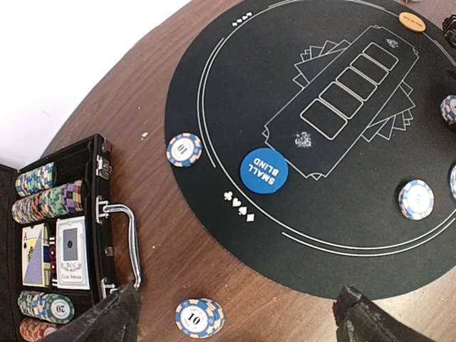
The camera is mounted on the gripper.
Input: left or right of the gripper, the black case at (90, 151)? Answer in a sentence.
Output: Aligning the TCP with the black case at (90, 151) requires a shift to the left.
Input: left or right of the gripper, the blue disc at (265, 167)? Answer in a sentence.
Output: Aligning the TCP with the blue disc at (265, 167) requires a shift to the right.
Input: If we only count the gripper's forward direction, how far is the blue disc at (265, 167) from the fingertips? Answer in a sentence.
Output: The forward offset of the blue disc at (265, 167) from the gripper's fingertips along the tool axis is 0.163 meters.
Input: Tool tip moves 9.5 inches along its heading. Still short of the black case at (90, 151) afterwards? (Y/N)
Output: N
